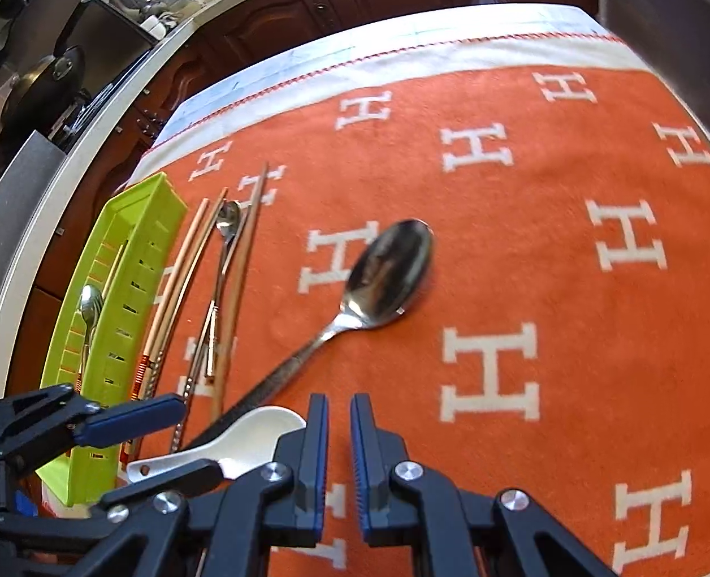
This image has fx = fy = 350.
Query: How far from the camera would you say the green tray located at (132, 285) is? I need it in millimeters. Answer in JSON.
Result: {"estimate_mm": 240}
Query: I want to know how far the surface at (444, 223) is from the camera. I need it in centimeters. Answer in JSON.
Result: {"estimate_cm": 19.1}
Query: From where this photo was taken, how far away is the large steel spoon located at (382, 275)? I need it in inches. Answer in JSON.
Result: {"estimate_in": 6.7}
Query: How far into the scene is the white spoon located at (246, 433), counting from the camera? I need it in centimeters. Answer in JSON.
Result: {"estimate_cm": 16.7}
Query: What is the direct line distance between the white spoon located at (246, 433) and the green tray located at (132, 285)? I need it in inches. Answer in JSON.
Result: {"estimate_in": 6.5}
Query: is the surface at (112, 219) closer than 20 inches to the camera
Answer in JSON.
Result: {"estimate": true}
